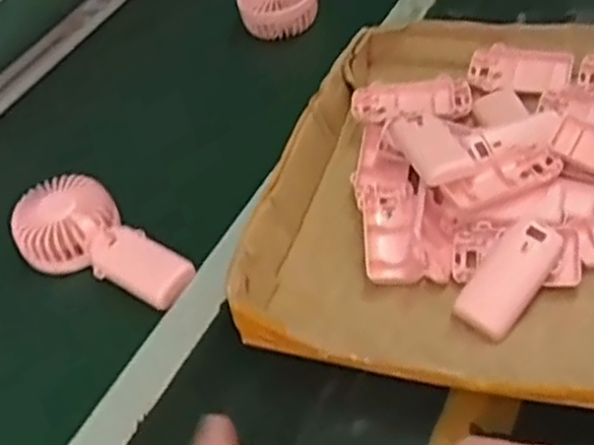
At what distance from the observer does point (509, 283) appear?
0.534 metres

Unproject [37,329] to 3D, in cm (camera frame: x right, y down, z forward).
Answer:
(-21.1, 8.8, 63.8)

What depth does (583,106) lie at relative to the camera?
2.099 ft

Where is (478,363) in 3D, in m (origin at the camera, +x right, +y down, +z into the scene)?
(0.127, 0.099, 0.522)

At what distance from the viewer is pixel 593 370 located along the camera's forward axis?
0.530 m

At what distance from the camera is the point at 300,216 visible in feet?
2.096

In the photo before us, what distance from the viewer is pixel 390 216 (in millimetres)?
616

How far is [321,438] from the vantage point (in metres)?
0.522

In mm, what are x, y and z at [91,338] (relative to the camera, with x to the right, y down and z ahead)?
(-165, 93, 623)

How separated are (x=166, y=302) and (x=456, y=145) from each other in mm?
266

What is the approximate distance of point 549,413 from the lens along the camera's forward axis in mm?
479

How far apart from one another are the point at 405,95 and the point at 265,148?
17.9cm

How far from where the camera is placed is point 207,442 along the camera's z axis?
1.328 ft

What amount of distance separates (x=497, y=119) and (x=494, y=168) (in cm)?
7.6

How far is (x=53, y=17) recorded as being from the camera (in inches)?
36.77

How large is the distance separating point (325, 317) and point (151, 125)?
1.240 feet

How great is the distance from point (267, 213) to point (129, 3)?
415 millimetres

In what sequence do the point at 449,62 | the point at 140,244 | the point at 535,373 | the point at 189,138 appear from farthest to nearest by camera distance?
the point at 189,138, the point at 449,62, the point at 140,244, the point at 535,373

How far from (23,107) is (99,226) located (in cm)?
28.8

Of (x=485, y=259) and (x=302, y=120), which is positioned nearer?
(x=485, y=259)

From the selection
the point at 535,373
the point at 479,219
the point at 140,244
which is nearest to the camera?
the point at 535,373

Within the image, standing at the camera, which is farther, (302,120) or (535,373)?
(302,120)
